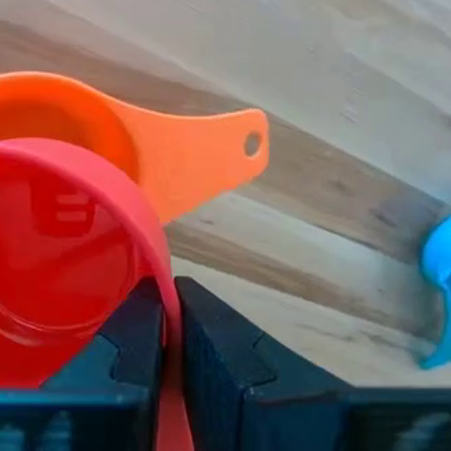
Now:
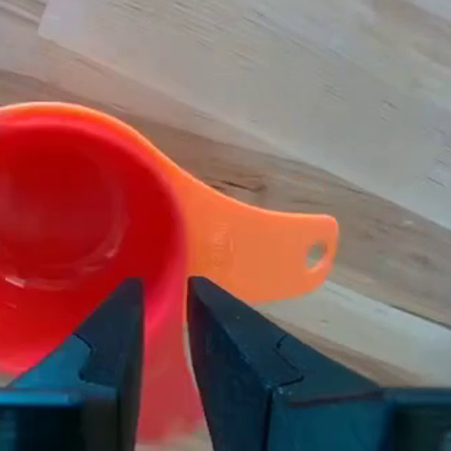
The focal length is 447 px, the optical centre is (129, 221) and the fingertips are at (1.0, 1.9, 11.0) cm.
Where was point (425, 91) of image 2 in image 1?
[336, 39]
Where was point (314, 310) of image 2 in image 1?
[253, 230]
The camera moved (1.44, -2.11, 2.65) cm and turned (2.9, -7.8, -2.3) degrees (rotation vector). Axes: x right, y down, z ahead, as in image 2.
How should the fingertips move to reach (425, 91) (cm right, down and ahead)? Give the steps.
Same point in image 1: (336, 39)
Lens distortion: small
Corrected for the turn = (336, 39) rotated by (-2.9, 7.8, 2.3) degrees = (418, 62)
Shift in y = 62 - 91 = -29 px
Pixels from centre = 62 - 221 = -159 px
Depth = (focal length · move down - pixels from centre · move ahead) / shift = (447 · (-2.11) - (-159) · 2.65) / (-29) = (-943.17 - (-421.35)) / (-29) = -521.82 / (-29) = 18.0 cm
Right of the camera ≈ 12.1 cm
Down from the camera ≈ -5.3 cm
Offset = (right, down, depth) - fingertips = (12.1, -5.3, 18.0) - (1.0, 1.9, 11.0) = (11.1, -7.2, 7.0) cm
Would closing now pinch that exact spot? no
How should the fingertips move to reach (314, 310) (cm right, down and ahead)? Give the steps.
Same point in image 1: (253, 230)
Lens distortion: small
Corrected for the turn = (253, 230) rotated by (-2.9, 7.8, 2.3) degrees = (321, 260)
Shift in y = 260 - 310 = -50 px
Pixels from centre = 260 - 221 = 39 px
Depth = (focal length · move down - pixels from centre · move ahead) / shift = (447 · (-2.11) - 39 · 2.65) / (-50) = (-943.17 - 103.35) / (-50) = -1046.52 / (-50) = 20.9 cm
Right of the camera = (x - centre x) · depth / focal length = (314 - 129) · 20.9 / 447 = 8.6 cm
Down from the camera = (y - centre y) · depth / focal length = (310 - 221) · 20.9 / 447 = 4.2 cm
Offset = (right, down, depth) - fingertips = (8.6, 4.2, 20.9) - (1.0, 1.9, 11.0) = (7.6, 2.3, 9.9) cm
Would closing now pinch that exact spot? no
